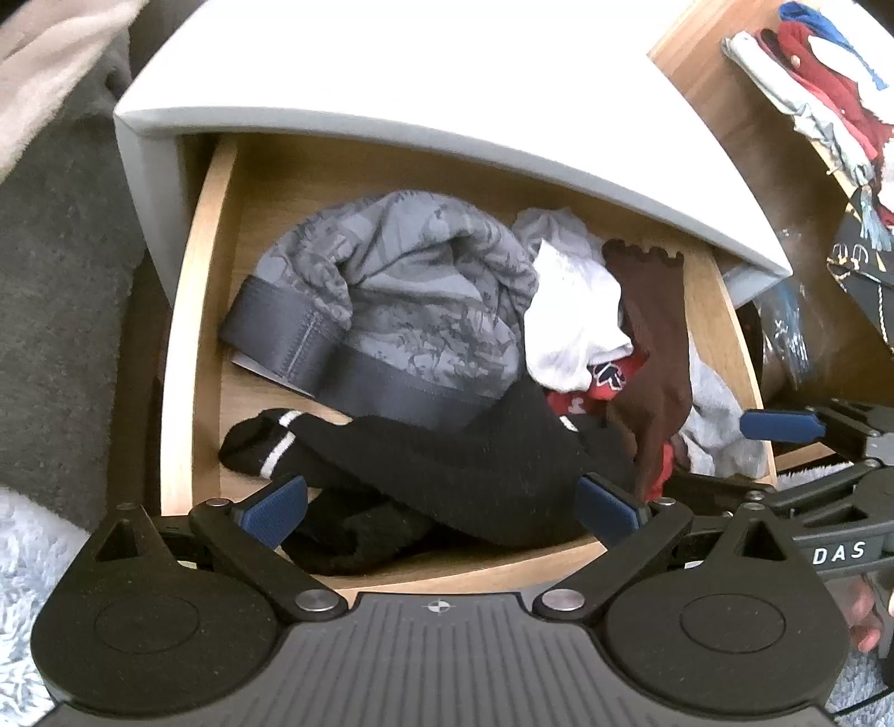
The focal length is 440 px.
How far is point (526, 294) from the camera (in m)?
0.192
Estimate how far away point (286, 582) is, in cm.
6.9
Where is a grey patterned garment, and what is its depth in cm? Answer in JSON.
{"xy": [389, 306], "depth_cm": 19.3}
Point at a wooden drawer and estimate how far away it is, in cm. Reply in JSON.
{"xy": [265, 183], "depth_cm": 23.5}
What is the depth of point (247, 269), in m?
0.217
